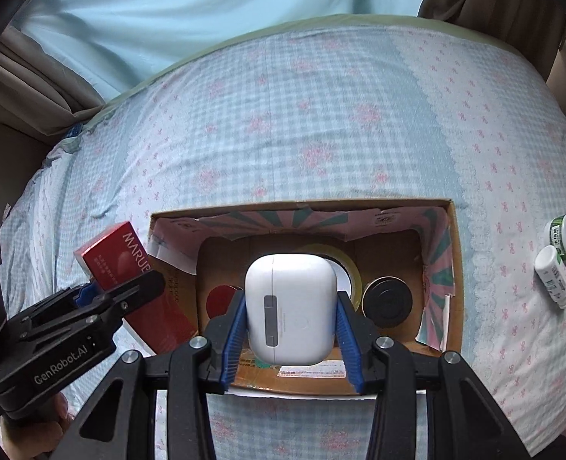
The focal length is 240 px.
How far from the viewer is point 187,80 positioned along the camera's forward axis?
1.398 ft

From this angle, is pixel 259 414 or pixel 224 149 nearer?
pixel 259 414

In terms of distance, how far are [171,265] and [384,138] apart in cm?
32.5

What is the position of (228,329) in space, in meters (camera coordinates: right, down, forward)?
(-0.021, 0.038, 0.082)

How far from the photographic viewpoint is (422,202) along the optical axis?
0.175 meters

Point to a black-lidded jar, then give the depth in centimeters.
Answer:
(386, 296), 20.8 centimeters

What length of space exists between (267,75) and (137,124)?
33.1 centimetres

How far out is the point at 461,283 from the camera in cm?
14.9

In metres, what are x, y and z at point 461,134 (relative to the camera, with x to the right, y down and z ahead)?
(0.266, -0.148, 0.256)

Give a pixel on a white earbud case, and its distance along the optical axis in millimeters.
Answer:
(291,308), 99 millimeters

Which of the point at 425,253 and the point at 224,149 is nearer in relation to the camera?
the point at 425,253

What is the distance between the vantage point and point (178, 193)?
35.9 cm

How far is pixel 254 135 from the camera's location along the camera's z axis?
34.0 centimetres

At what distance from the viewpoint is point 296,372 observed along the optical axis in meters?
0.195

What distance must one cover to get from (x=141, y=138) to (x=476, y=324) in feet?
2.261

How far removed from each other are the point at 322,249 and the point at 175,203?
25.4 cm

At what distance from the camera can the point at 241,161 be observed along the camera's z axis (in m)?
0.337

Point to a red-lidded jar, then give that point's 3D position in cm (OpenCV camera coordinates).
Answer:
[220,300], at (-7.3, 8.1, 25.6)

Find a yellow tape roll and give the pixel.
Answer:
(350, 273)

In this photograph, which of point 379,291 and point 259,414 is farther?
point 259,414

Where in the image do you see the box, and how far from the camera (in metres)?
[455,252], 0.157 metres

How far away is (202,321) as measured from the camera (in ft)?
0.974
